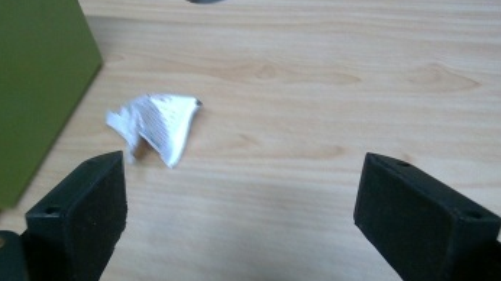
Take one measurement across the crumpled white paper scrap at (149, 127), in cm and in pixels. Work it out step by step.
Physical size ≈ 4.9 cm
Edge pixels: (106, 123), (188, 132)
Size in the image = sqrt((188 - 106)^2 + (132 - 123)^2) = 82 px
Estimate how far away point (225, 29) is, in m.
0.244
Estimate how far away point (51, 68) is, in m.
0.177
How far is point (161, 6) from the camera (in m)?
0.273
